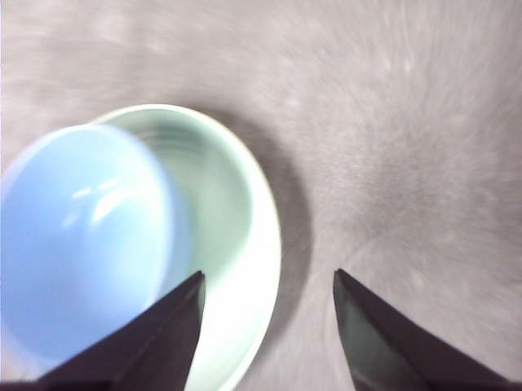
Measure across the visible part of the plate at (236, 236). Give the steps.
Real span: about 16.4 cm
Opposite edges: (164, 104), (252, 359)
Span in the image = sqrt((252 - 164)^2 + (359 - 104)^2) = 270 px
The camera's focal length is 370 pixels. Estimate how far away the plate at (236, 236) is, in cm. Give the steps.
Depth = focal length * real span / span in the image = 370 * 16.4 / 270 = 22.5 cm
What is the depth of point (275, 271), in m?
0.193
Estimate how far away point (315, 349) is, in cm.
20.2
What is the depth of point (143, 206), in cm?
24.7
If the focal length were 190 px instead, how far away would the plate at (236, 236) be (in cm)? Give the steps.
Depth = focal length * real span / span in the image = 190 * 16.4 / 270 = 11.5 cm
